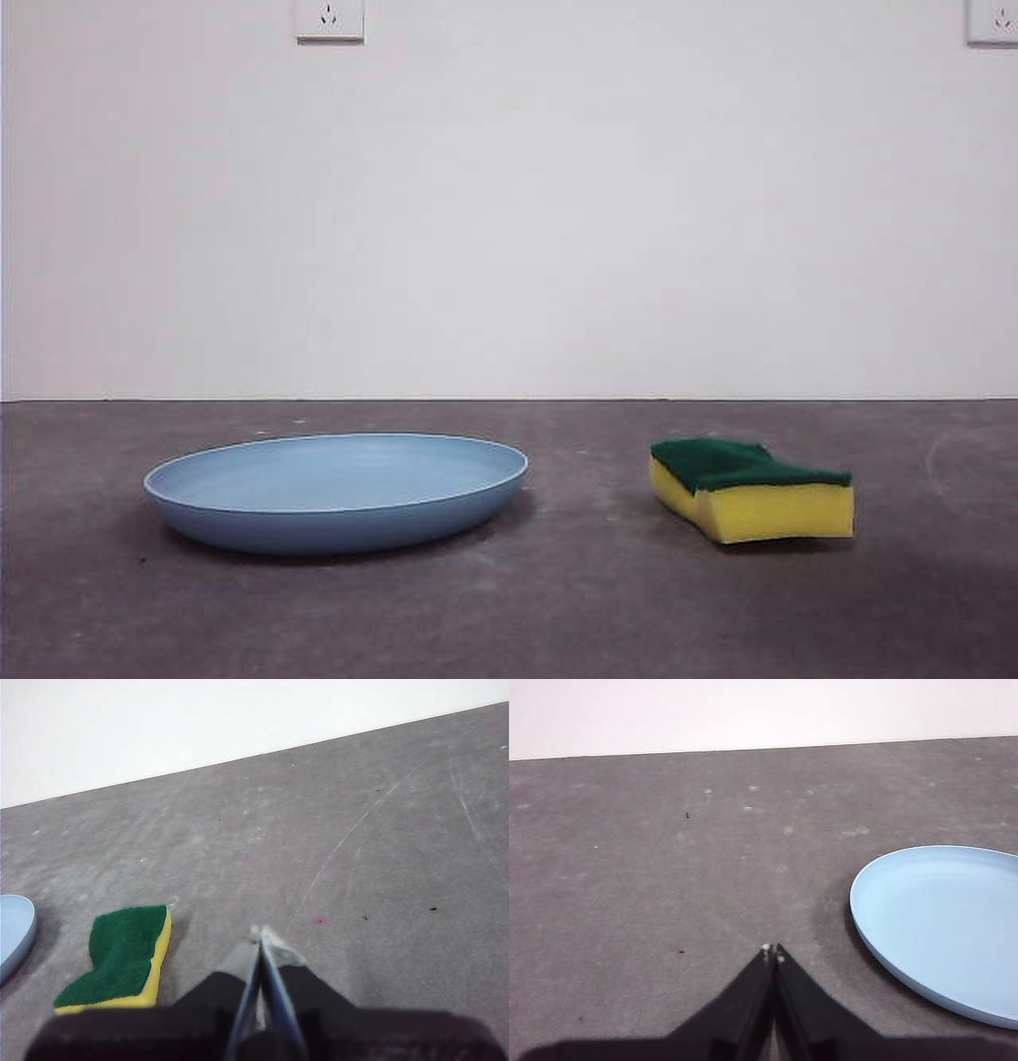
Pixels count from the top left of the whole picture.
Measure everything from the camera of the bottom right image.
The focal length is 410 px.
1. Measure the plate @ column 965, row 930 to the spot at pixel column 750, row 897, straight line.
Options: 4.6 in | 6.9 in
6.9 in
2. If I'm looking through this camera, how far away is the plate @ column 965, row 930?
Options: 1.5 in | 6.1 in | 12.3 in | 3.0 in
12.3 in
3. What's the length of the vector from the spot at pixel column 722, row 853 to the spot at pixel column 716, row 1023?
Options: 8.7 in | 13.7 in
13.7 in
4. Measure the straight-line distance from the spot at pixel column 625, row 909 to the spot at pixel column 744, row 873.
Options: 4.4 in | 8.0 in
4.4 in
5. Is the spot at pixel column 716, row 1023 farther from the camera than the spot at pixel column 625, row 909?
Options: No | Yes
No
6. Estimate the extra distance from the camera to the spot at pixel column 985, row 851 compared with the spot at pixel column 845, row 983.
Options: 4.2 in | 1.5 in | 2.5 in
4.2 in
